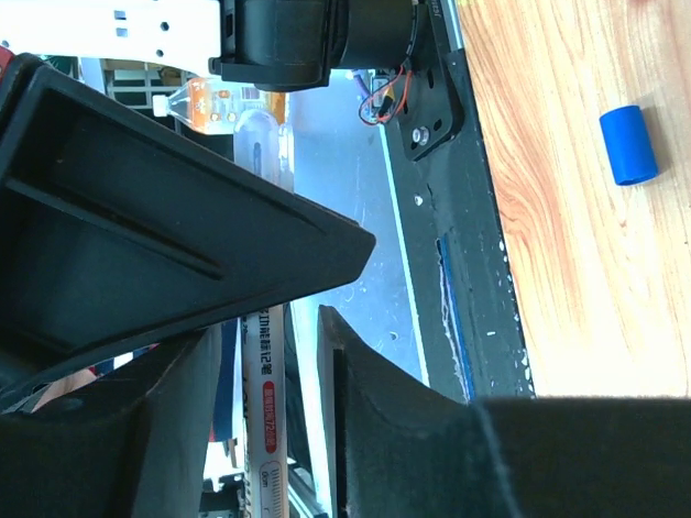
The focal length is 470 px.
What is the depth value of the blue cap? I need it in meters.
0.195 metres
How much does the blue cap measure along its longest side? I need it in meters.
0.032 metres
